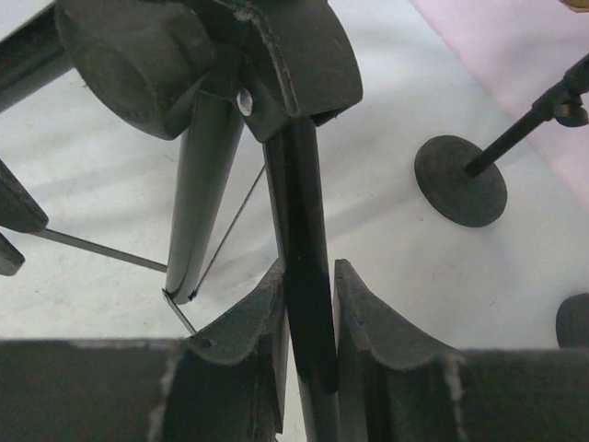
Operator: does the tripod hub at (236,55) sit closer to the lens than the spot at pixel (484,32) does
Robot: yes
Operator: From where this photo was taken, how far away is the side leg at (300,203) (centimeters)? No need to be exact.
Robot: 10 cm
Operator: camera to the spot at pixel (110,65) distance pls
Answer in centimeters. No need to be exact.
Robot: 7 cm
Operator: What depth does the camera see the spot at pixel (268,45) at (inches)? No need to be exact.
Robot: 3 in
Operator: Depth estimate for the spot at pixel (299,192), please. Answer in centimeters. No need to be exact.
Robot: 9 cm
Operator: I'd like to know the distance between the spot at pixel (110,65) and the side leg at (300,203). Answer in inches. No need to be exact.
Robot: 2 in
